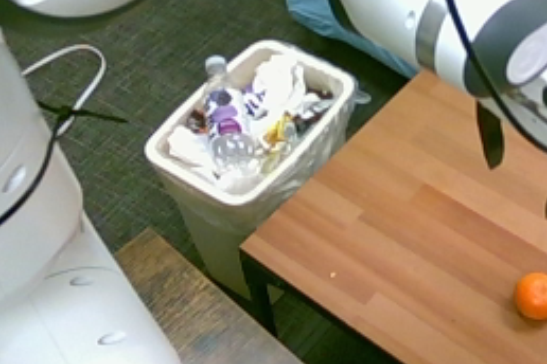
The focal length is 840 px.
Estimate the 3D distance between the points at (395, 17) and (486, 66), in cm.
8.4
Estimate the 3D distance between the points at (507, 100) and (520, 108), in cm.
1.9
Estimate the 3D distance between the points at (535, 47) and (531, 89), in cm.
9.9
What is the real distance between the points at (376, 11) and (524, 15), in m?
0.119
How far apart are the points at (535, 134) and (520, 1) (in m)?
0.209
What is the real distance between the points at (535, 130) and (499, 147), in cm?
10.5
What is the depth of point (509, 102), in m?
0.803
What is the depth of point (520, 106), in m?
0.789
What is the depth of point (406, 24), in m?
0.644
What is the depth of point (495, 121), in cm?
86.1
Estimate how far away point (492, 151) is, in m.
0.895
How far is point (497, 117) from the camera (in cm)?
85.3
